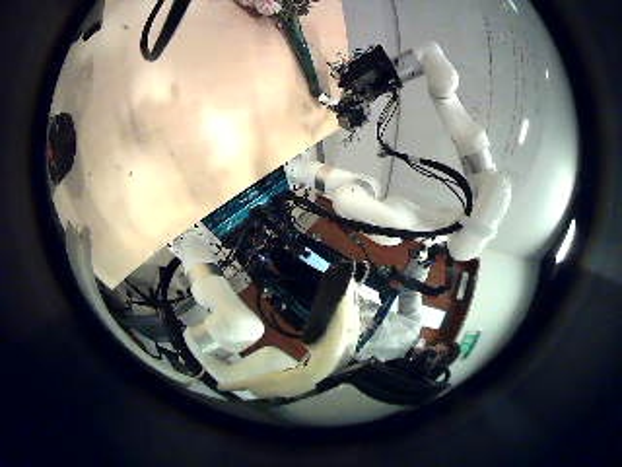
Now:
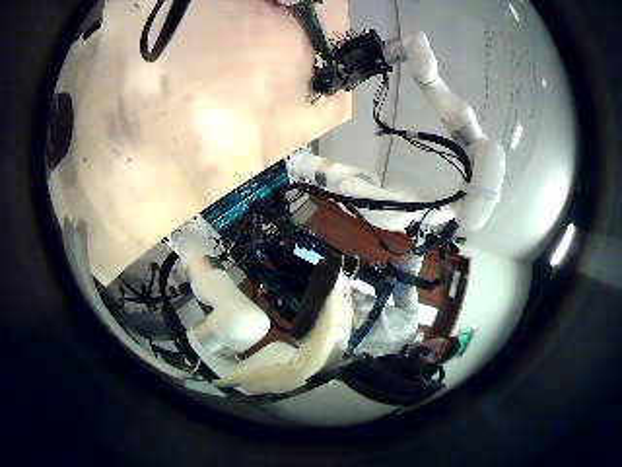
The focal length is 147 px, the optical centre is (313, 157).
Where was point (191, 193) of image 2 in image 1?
[193, 201]
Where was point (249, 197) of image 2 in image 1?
[249, 204]
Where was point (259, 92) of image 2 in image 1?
[259, 101]
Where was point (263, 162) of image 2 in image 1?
[263, 170]
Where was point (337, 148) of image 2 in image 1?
[337, 152]
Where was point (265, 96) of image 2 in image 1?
[265, 104]
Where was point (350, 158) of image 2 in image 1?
[351, 163]
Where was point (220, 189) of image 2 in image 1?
[221, 197]
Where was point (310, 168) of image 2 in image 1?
[309, 174]
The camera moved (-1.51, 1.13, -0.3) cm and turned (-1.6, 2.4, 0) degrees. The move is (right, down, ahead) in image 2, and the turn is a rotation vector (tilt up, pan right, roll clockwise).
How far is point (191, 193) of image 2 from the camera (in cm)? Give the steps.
Match in image 1: (193, 201)
Lens distortion: too large to triangulate
Depth ≈ 26.0 cm
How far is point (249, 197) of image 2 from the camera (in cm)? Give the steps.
Match in image 1: (249, 204)
Lens distortion: small
With the camera's turn undone = (249, 204) rotated by (1.6, -2.4, 0) degrees = (242, 200)
Shift in x = 242 - 249 = -7 px, too small to triangulate
Depth ≈ 45.2 cm
